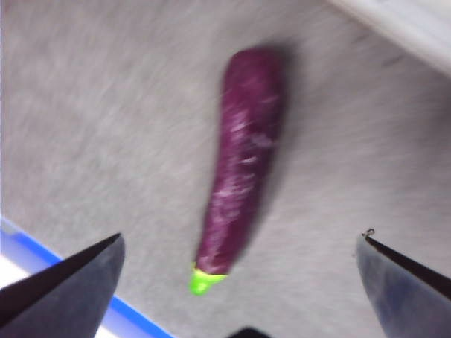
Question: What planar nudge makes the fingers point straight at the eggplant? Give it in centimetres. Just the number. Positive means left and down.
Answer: 0.1, -0.7

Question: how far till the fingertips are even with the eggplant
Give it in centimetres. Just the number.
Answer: 7.0

